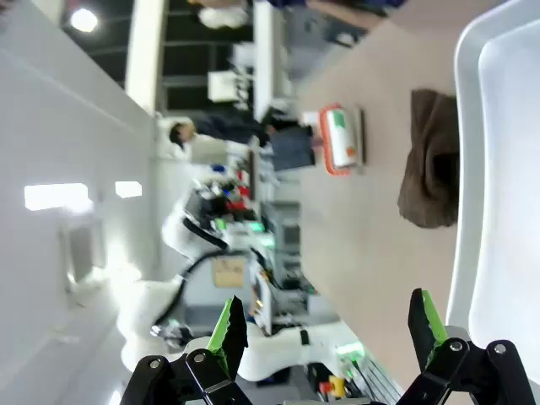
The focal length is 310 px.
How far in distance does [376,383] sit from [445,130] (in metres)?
0.698

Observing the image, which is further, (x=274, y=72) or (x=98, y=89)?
(x=98, y=89)

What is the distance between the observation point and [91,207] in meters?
2.832

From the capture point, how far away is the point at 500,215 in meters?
0.240

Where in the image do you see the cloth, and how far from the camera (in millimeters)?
[430, 173], 314 millimeters

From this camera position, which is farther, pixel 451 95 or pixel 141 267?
pixel 141 267

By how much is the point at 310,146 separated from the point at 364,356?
2.027 ft

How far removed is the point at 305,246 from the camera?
0.967 m

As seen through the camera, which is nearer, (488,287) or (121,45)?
(488,287)

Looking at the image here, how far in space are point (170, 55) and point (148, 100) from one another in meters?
1.027

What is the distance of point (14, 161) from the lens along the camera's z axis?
1607 millimetres

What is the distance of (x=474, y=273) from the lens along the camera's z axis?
0.271 m

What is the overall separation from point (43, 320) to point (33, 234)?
65.0 cm

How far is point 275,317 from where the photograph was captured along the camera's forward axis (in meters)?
2.387

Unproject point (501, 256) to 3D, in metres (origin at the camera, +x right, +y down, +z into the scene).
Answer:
(0.232, 0.044, 0.237)

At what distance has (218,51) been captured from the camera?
5145 mm

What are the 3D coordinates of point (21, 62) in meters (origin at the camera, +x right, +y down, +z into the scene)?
(-1.784, -1.095, 1.538)

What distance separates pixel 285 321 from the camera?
236.6 cm
